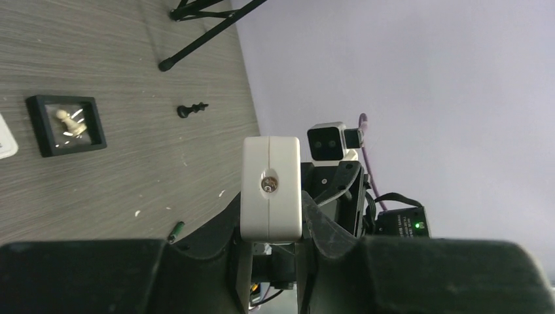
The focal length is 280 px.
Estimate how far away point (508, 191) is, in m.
0.74
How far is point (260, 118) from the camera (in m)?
0.91
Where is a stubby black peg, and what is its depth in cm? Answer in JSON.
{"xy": [184, 110], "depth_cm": 55.2}
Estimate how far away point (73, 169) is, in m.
0.35
